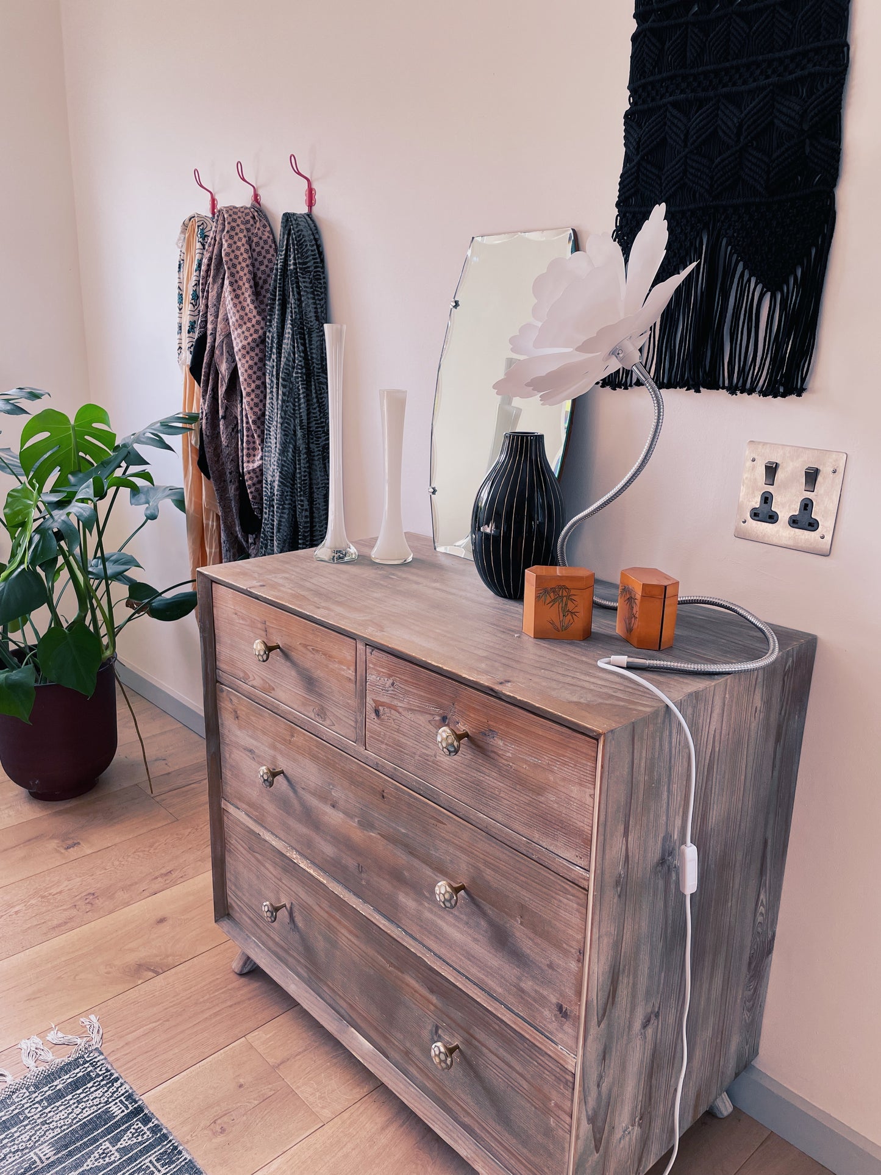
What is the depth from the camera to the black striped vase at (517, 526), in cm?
121.6
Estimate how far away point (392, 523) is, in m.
1.451
